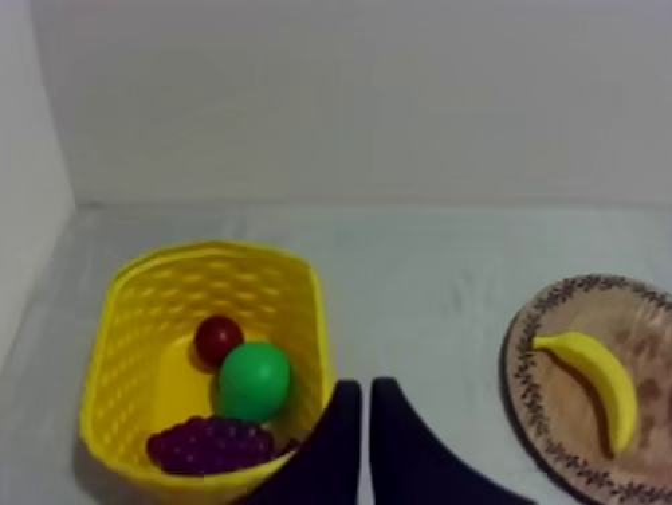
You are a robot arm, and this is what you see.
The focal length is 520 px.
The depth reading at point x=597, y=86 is 601 mm.
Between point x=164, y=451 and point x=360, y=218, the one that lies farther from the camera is point x=360, y=218.
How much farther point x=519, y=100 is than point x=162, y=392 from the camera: 150 mm.
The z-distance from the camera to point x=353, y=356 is 530 mm.
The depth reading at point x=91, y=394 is 353 mm.
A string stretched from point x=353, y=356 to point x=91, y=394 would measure 270 mm.
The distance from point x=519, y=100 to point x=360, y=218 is 264 mm.
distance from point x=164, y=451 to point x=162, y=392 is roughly 93 mm
